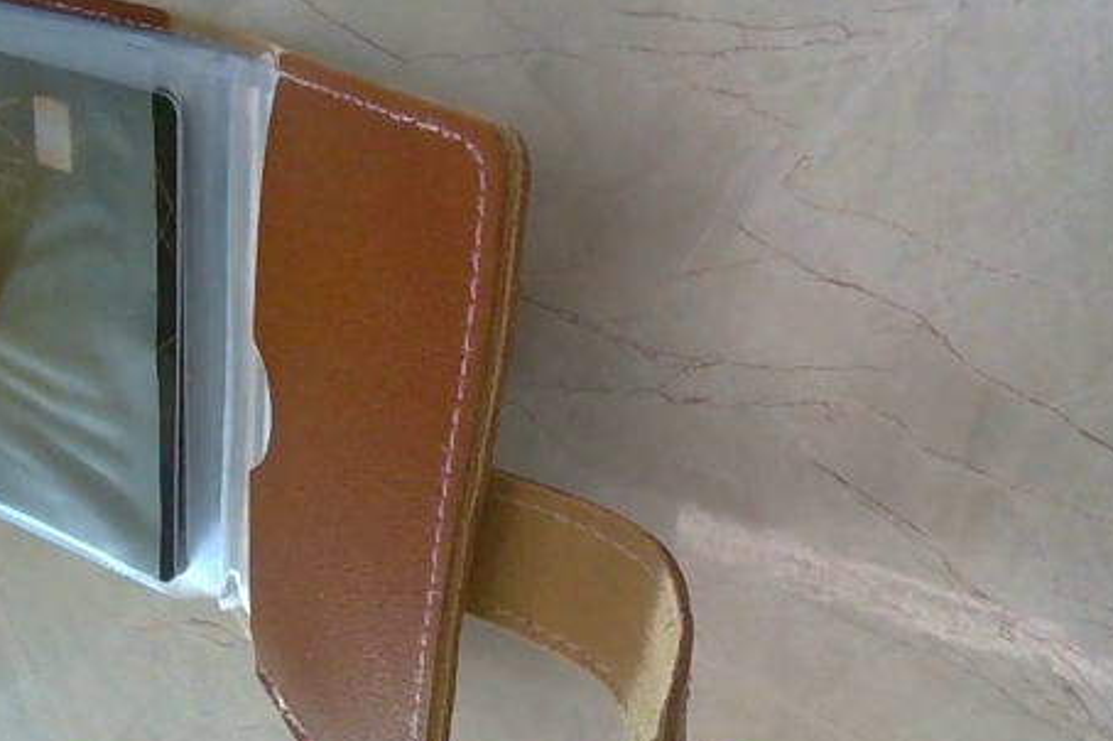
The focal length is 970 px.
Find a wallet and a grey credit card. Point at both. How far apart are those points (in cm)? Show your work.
Wallet: at (371, 523), depth ≈ 14.1 cm
Grey credit card: at (64, 209), depth ≈ 16.1 cm
Offset in the image plane ≈ 7.7 cm
Depth offset = 16.1 − 14.1 = 2.0 cm
Total distance = √(offset in the image plane² + depth offset²) = √(7.7² + 2.0²) = 8.0 cm
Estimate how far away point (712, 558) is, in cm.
14.3
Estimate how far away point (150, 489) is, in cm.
16.7
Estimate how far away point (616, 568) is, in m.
0.129
